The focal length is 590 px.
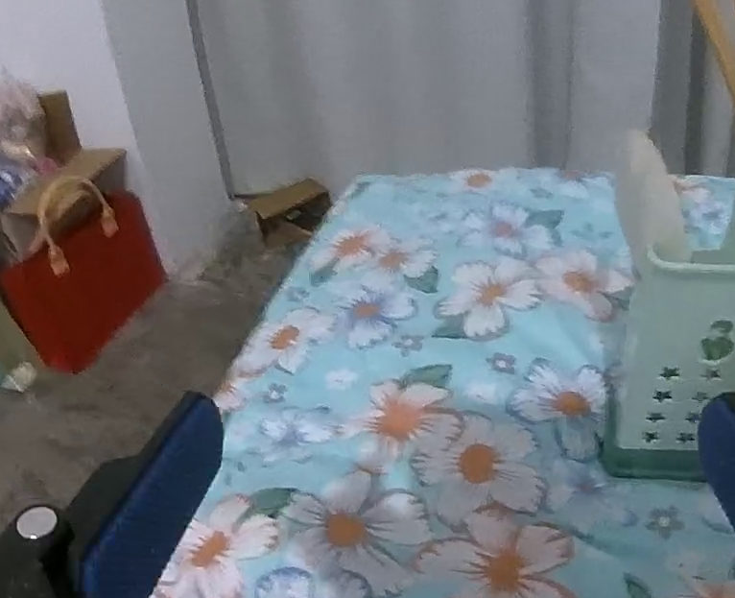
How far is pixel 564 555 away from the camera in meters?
0.245

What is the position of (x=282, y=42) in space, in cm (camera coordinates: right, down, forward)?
(-21.3, -59.0, 128.3)

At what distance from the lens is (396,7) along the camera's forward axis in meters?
1.144

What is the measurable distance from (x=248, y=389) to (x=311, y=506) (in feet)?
0.392

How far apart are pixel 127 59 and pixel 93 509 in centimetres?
127.4

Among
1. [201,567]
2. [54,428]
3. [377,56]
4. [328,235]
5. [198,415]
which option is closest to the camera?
[198,415]

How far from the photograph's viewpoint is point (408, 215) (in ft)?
1.622

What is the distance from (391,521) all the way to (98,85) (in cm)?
119.9

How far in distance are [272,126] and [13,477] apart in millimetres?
1020

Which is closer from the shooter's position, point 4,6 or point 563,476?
point 563,476

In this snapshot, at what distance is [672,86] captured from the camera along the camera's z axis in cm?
104.1

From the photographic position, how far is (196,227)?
1.436m

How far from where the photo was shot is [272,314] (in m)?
0.439

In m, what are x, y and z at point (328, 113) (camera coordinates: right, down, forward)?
(-0.099, -0.435, 1.356)

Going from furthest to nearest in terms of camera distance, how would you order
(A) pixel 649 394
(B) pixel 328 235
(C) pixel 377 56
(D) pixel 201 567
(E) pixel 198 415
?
(C) pixel 377 56 → (B) pixel 328 235 → (D) pixel 201 567 → (A) pixel 649 394 → (E) pixel 198 415

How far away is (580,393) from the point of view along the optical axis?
1.042ft

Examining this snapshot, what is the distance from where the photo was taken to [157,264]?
1.346 meters

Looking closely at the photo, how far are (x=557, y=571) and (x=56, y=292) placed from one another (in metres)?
1.136

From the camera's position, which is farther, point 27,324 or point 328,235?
point 27,324

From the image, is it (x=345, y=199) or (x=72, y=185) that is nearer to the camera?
(x=345, y=199)

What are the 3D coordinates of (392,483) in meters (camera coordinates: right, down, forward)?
(0.011, 0.091, 0.282)

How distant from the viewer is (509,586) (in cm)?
24.0

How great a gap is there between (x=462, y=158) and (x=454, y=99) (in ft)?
0.477
